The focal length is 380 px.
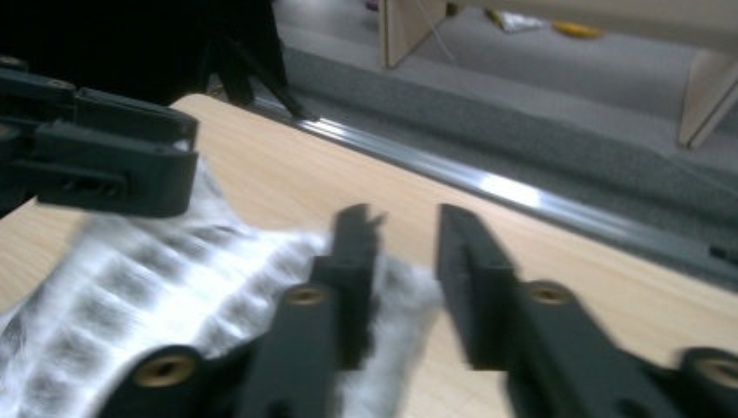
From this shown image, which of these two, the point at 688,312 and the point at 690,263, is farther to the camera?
the point at 690,263

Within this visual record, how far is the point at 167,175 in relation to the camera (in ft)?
0.400

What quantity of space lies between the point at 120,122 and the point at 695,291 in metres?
0.426

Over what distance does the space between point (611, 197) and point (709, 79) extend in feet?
1.940

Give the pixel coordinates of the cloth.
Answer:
[131,305]

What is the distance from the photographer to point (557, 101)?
1489mm

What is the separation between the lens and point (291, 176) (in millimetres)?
436

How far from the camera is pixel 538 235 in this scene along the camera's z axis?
1.198ft

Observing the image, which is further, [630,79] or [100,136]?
[630,79]

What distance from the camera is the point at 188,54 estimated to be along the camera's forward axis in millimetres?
1289

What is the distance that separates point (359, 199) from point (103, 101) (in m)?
0.282

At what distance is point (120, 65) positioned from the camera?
1092 millimetres

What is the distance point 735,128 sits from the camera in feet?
4.392

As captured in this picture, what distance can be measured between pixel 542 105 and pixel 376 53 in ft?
2.549

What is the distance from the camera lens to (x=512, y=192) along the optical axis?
119.8 centimetres

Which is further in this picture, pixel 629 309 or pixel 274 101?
pixel 274 101

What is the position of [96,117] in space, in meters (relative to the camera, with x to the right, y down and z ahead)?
(-0.104, -0.035, 0.144)

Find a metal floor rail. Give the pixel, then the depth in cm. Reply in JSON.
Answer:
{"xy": [542, 195], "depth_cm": 118.1}

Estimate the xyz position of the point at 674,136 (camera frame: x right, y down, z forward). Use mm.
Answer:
(1082, -255, 1326)
